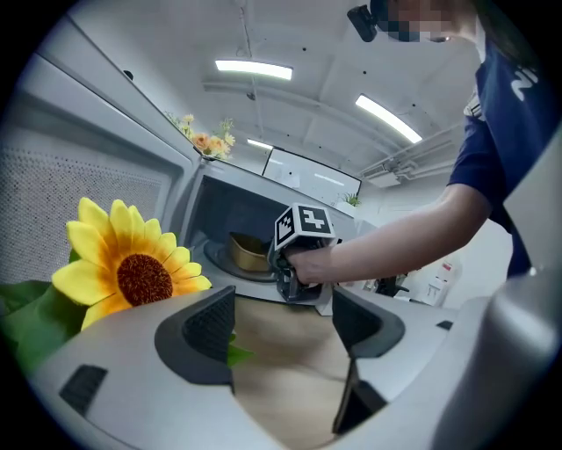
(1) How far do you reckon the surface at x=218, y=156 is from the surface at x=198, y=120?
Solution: ~4.343 m.
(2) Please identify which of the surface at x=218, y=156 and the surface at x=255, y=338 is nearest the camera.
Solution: The surface at x=255, y=338.
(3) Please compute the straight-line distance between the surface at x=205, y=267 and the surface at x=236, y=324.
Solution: ~0.130 m.
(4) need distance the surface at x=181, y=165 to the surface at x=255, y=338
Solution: ~0.287 m.
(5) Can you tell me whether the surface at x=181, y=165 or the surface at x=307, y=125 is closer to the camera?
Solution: The surface at x=181, y=165.
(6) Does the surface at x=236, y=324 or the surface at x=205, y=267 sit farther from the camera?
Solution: The surface at x=205, y=267.
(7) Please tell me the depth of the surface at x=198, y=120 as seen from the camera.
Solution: ~2.795 m.
